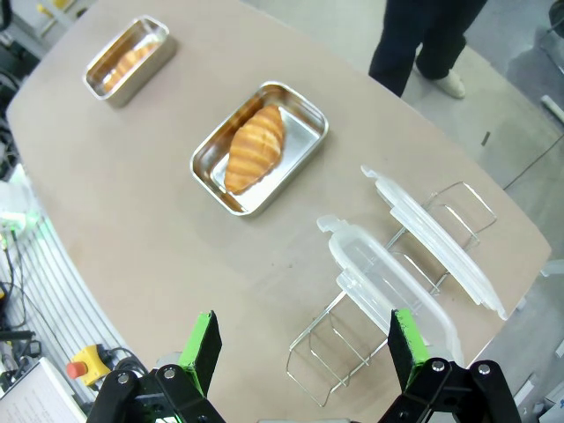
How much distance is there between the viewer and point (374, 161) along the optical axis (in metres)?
0.450

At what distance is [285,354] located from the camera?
0.424 m

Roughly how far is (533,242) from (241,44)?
602mm

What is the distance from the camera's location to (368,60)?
1459 mm

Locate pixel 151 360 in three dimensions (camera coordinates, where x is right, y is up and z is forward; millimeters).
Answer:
(-212, -232, 456)

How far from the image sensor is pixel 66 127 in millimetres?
577

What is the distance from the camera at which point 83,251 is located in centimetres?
51.4

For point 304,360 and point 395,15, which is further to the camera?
point 395,15

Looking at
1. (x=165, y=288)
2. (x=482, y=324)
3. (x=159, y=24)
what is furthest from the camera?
(x=159, y=24)

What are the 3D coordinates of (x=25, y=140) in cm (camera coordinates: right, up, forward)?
(-64.9, 19.7, 60.7)

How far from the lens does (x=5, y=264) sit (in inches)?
28.36

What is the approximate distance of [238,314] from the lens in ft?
1.463

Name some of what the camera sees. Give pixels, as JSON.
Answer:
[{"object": "clear lids", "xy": [394, 289]}]

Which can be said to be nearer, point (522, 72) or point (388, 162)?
point (388, 162)

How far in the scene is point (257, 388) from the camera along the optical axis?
422 mm

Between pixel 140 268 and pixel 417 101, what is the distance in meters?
1.390

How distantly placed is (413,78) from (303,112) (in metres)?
1.229

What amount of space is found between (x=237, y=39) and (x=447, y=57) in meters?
0.947
